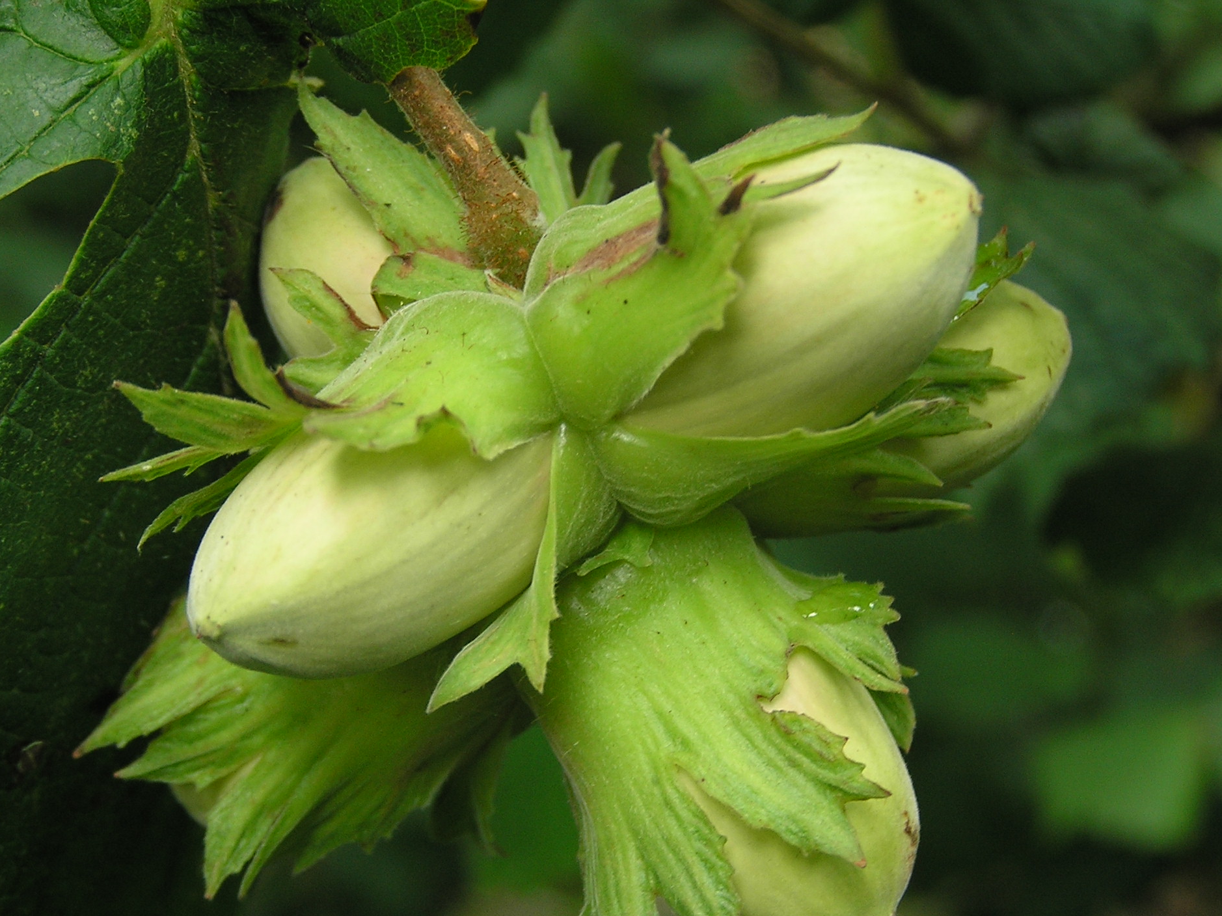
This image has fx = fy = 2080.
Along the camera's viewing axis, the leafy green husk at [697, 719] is 11.4 centimeters out.
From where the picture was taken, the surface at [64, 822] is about 13.5 centimeters away.
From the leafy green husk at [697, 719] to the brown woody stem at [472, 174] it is 3.4 centimeters.
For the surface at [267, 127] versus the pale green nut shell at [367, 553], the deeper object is the surface at [267, 127].
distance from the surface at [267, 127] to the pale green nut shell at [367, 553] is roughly 3.8 centimeters
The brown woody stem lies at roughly 12.0 centimeters from the camera.
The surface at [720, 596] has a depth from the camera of 11.7 centimeters.
